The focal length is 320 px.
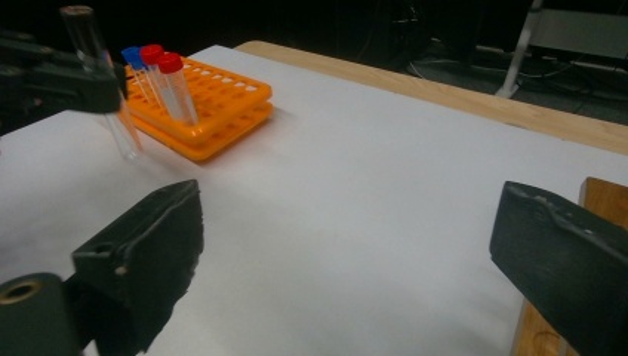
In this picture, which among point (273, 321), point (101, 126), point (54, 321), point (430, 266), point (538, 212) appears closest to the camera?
point (54, 321)

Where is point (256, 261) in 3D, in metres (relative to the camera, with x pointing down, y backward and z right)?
(0.068, -0.261, -0.046)

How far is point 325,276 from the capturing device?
0.809ft

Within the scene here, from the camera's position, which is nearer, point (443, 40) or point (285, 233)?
point (285, 233)

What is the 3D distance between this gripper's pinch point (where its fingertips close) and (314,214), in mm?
183

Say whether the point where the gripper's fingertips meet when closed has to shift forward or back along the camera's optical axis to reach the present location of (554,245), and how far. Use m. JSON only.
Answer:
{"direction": "back", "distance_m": 0.045}

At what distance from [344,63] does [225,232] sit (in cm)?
40.6

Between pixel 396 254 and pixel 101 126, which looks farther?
pixel 101 126

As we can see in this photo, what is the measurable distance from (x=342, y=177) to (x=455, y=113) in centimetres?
17.9

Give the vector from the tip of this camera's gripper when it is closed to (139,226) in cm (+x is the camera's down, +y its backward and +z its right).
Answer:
(0.3, 5.1, -4.2)

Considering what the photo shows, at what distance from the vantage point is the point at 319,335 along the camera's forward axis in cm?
21.4

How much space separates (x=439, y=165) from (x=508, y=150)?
3.13 inches

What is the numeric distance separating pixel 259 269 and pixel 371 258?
8.8 cm

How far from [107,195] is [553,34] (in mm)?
1709

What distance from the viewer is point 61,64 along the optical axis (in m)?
0.192

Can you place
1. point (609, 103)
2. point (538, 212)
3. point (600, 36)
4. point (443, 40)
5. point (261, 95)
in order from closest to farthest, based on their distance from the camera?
point (538, 212)
point (261, 95)
point (600, 36)
point (609, 103)
point (443, 40)

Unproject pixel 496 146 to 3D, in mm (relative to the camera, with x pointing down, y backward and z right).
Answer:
(-34, -344, 197)

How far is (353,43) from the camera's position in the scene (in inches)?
61.48

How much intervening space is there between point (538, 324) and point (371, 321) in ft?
0.331

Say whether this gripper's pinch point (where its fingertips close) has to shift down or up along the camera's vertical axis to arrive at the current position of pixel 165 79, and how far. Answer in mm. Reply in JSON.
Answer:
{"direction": "up", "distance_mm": 98}

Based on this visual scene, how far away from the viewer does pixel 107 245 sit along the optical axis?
0.056m

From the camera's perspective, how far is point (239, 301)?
9.32 inches

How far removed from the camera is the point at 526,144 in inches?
13.43

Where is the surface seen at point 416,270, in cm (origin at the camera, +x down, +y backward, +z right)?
(7.1, -24.4, 7.8)

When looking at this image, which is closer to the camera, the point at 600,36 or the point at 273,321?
the point at 273,321

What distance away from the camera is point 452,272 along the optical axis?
0.240 metres

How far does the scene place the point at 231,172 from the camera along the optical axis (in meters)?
0.346
